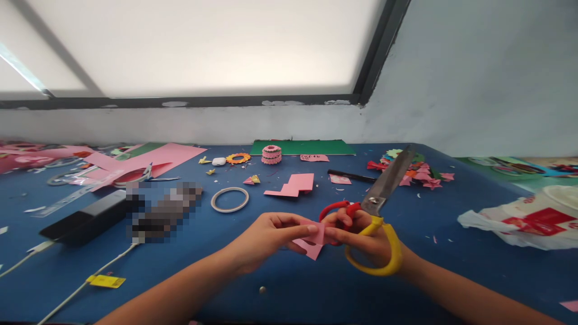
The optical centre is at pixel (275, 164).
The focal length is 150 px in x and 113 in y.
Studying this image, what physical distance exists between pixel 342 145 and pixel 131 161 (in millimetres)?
800

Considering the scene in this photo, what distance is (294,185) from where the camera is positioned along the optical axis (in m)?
0.381

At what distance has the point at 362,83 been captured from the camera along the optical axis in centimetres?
50.2

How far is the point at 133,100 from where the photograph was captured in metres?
0.545

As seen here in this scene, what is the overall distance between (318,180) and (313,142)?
286 mm

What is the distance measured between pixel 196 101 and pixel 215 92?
8.6 cm

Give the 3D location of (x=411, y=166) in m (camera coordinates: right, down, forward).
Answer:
(0.373, 0.007, 0.400)

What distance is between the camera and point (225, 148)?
61.7 cm

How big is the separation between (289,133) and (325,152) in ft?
0.616

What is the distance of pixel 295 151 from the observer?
56.0 cm

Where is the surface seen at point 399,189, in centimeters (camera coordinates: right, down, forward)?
(32.7, 8.7, 38.5)

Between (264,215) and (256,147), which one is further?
(256,147)

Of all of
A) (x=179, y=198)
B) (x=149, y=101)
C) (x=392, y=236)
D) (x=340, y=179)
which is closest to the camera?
(x=392, y=236)

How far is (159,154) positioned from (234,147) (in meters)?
0.285

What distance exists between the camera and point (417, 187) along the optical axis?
1.275 ft

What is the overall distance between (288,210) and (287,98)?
0.496 meters

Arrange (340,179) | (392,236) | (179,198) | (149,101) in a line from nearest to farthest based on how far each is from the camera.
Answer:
(392,236)
(179,198)
(340,179)
(149,101)

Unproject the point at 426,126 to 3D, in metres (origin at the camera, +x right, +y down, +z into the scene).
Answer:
(0.618, -0.207, 0.595)

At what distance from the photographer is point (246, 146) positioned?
2.042ft

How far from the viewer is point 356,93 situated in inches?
20.96

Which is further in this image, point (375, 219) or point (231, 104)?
point (231, 104)

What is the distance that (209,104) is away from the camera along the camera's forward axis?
54.2 centimetres

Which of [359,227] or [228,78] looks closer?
[359,227]
